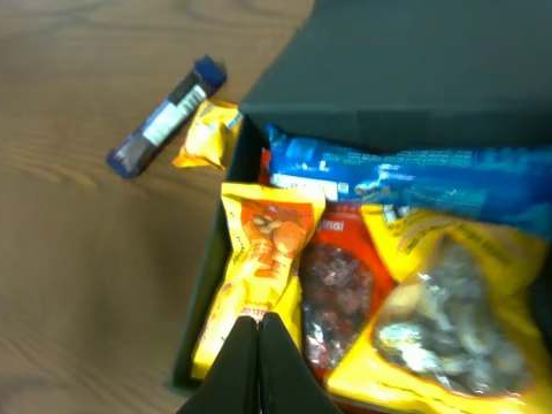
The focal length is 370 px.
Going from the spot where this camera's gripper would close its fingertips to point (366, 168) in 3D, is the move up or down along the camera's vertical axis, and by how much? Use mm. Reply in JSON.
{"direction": "up", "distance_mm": 57}

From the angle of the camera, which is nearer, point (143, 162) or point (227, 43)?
point (143, 162)

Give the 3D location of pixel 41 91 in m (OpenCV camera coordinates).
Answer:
(-0.322, -0.159, 0.492)

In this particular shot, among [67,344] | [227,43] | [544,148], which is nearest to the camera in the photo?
[544,148]

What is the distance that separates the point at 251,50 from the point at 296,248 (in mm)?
251

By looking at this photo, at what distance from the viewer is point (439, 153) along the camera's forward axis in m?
0.21

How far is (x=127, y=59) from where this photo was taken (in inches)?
17.75

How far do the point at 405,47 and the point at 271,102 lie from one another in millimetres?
102

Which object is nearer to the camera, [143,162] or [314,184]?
[314,184]

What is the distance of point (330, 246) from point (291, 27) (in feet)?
0.81

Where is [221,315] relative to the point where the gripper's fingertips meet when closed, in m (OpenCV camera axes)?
(-0.027, 0.029, 0.121)

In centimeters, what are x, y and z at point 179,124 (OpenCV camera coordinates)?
(-9.6, -8.2, 36.7)

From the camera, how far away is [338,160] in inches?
8.96

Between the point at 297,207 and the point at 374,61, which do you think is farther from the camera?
the point at 374,61

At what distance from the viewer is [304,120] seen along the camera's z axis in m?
0.24

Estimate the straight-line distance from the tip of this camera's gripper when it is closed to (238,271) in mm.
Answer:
127

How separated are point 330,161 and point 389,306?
9.0 cm

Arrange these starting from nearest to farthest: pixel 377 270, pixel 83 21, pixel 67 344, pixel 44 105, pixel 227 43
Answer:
pixel 377 270, pixel 67 344, pixel 227 43, pixel 44 105, pixel 83 21

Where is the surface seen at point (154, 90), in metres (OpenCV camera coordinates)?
(-0.137, -0.131, 0.412)

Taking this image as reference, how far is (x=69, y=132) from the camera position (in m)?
0.44

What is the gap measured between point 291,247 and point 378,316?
0.06 meters

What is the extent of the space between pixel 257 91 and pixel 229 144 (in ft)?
0.24

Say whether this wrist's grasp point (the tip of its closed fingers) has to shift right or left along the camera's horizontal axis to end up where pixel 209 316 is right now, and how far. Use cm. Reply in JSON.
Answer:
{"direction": "left", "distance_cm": 3.4}

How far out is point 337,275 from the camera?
23.4 centimetres

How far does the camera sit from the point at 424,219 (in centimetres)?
22.1

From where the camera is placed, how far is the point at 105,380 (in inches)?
12.03

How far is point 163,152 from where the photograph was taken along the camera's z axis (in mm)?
373
